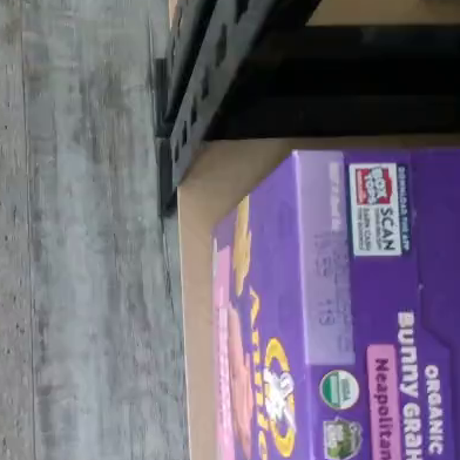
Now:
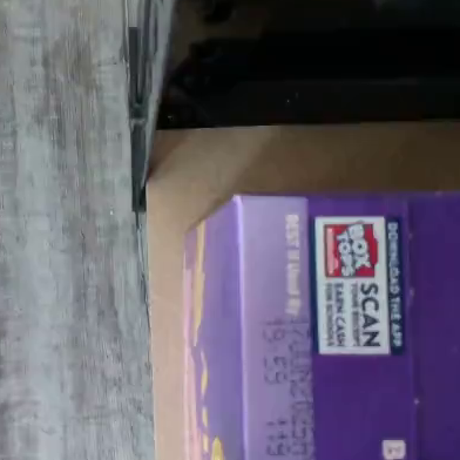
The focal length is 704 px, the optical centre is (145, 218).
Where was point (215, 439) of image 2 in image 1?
[270, 341]
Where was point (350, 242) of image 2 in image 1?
[373, 180]
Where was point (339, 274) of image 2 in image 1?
[366, 202]
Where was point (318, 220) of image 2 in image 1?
[351, 165]
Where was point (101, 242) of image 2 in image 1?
[131, 244]
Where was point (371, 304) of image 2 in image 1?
[388, 222]
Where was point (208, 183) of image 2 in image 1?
[230, 186]
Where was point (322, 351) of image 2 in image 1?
[355, 253]
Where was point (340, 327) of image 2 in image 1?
[368, 238]
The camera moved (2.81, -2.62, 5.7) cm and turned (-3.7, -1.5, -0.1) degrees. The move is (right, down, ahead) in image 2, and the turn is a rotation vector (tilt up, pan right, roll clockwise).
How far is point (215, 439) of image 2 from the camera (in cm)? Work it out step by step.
Match in image 1: (270, 341)
Lens distortion: small
With the camera's turn undone = (270, 341) rotated by (3.7, 1.5, 0.1) degrees = (288, 295)
Shift in y = 295 - 439 = -144 px
Pixels from centre = 295 - 218 = 77 px
Depth = (focal length * move down - pixels from centre * move ahead) / shift = (704 * (-2.62) - 77 * 5.7) / (-144) = (-1844.48 - 438.9) / (-144) = -2283.38 / (-144) = 15.9 cm
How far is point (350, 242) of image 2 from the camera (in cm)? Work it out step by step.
Match in image 1: (373, 180)
Lens distortion: small
With the camera's turn undone = (373, 180) rotated by (3.7, 1.5, 0.1) degrees = (395, 134)
Shift in y = 134 - 242 = -108 px
Pixels from centre = 134 - 218 = -84 px
Depth = (focal length * move down - pixels from centre * move ahead) / shift = (704 * (-2.62) - (-84) * 5.7) / (-108) = (-1844.48 - (-478.8)) / (-108) = -1365.68 / (-108) = 12.6 cm
